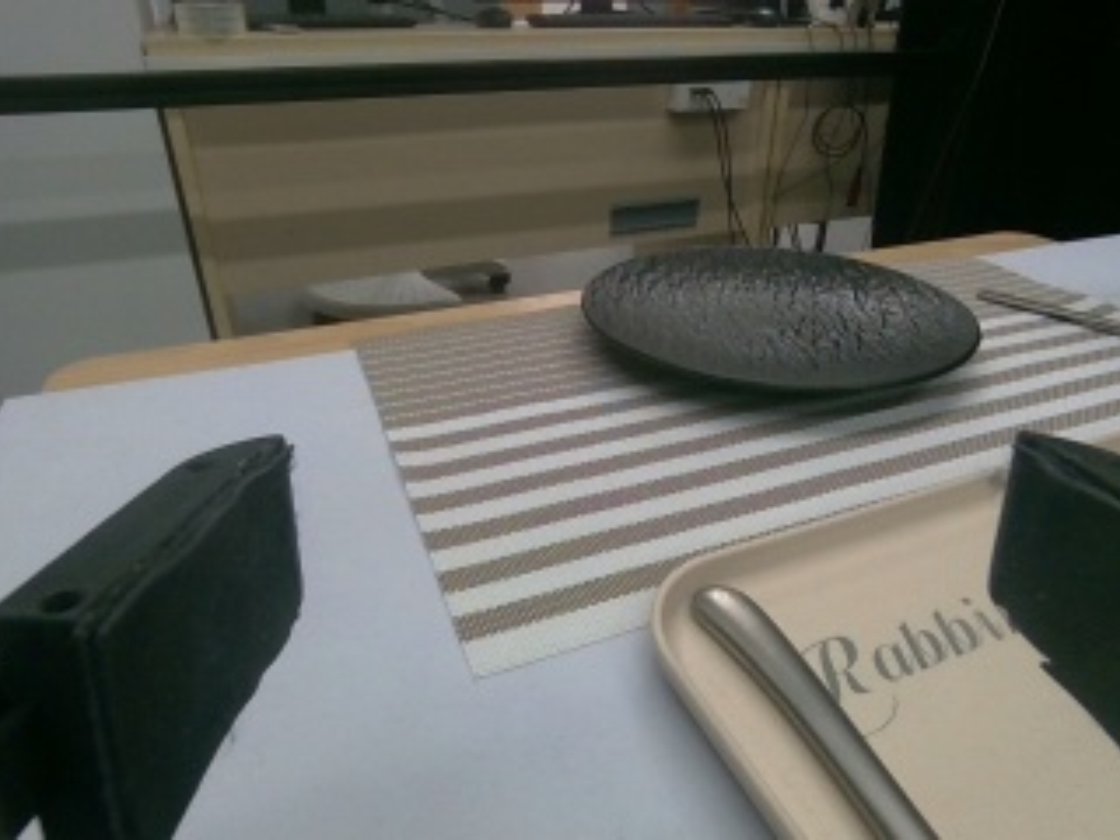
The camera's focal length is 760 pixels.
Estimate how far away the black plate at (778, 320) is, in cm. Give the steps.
Physical size: about 20.0 cm
Opposite edges: (582, 299), (979, 339)
Size in pixels = sqrt((979 - 582)^2 + (339 - 299)^2) = 399 px
Depth = focal length * physical size / size in pixels = 760 * 20.0 / 399 = 38.1 cm
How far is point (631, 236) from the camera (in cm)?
162.6
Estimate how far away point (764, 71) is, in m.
1.221
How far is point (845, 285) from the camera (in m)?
0.457
